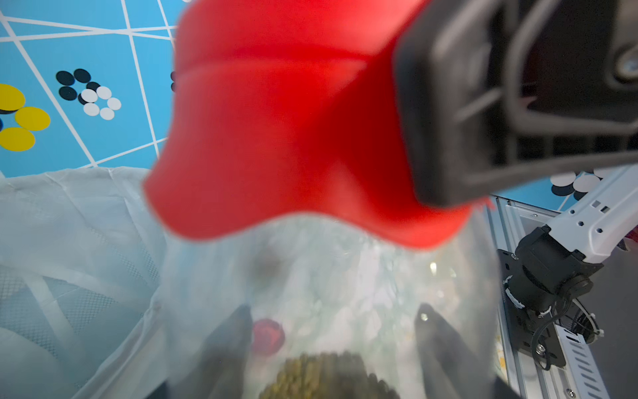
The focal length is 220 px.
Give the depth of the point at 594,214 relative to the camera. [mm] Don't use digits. Three hundred ten millimetres.
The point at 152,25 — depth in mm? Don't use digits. Four hundred twenty-five millimetres.
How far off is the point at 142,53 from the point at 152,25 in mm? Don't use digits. Fifty-three millimetres.
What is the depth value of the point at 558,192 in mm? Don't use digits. Six hundred eighteen millimetres.
